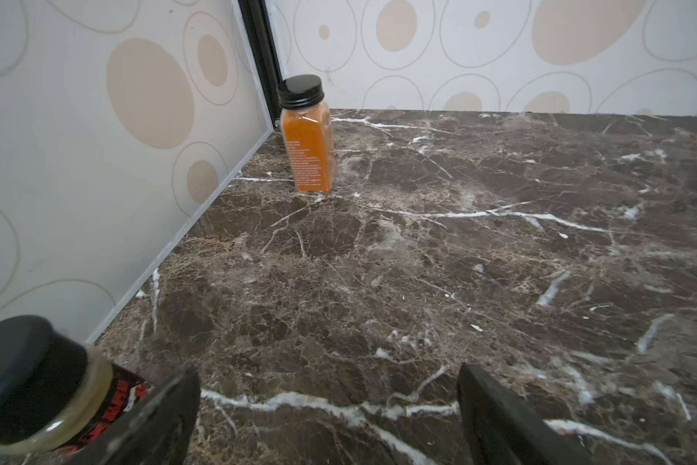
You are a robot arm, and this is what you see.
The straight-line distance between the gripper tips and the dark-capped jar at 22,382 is 10.9 cm.
